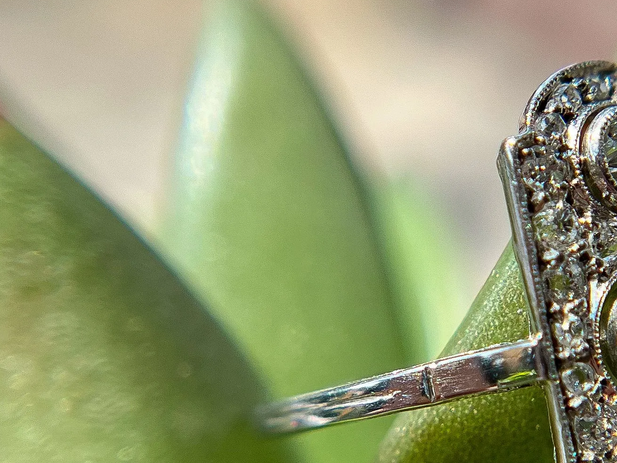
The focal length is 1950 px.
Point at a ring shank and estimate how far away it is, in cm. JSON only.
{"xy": [409, 389], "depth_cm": 6.9}
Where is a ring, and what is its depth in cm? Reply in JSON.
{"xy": [612, 352], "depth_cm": 7.2}
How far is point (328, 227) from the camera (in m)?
0.08
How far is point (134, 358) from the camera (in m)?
0.07
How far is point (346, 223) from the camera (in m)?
0.08
